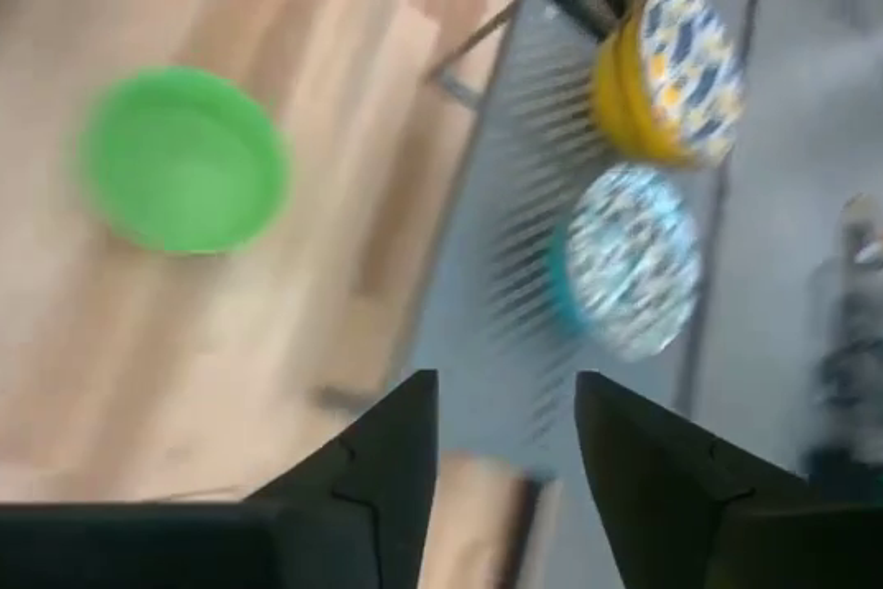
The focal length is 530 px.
Question: gripper has to go left to reach the blue-and-white patterned mini bowl @ (x=627, y=262)? Return a boolean.
Answer: false

Question: Would you say the green bowl @ (x=181, y=153) is less than 60 cm from the gripper's fingertips? Return a boolean.
Answer: true

Question: camera to the blue-and-white patterned mini bowl @ (x=627, y=262) distance pls
Answer in centimetres.
Answer: approximately 39.8 cm

